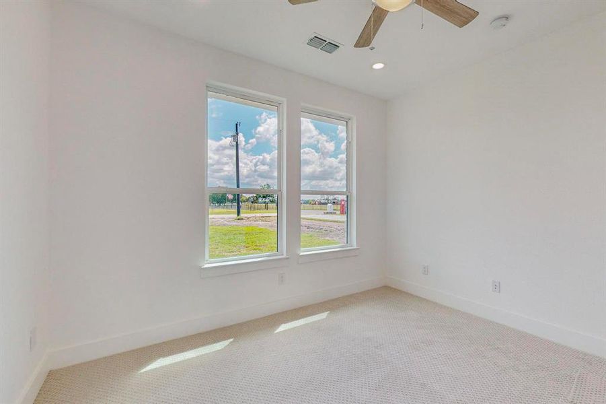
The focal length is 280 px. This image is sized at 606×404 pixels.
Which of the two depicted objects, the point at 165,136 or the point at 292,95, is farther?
the point at 292,95

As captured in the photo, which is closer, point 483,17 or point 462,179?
point 483,17

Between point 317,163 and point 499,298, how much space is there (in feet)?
8.03

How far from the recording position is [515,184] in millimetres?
2723

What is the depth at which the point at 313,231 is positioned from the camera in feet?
11.5

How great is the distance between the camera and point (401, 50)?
2727 millimetres

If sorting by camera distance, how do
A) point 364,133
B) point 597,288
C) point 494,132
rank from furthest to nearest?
point 364,133
point 494,132
point 597,288

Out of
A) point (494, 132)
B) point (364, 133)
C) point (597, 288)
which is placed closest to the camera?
point (597, 288)

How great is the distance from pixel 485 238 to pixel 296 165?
7.18 ft

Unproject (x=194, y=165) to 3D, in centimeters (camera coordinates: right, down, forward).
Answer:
(-101, -34, 259)

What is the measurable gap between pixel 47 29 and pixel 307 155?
2.47 m

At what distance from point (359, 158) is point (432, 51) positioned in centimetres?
147

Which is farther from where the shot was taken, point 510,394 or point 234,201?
point 234,201

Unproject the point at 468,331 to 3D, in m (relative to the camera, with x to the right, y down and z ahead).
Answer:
(1.56, 1.22, 2.63)

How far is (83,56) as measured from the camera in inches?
83.7

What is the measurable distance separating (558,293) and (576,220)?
651 millimetres

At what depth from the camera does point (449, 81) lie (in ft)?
10.8

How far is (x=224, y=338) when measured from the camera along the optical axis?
8.15ft

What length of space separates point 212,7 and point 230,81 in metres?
0.70

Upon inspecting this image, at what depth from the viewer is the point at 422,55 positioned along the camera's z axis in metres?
2.82

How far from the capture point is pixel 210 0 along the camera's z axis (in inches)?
81.4

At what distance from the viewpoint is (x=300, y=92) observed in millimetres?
3266

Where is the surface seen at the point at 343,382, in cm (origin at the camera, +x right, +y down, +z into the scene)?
(27, 121, 188)
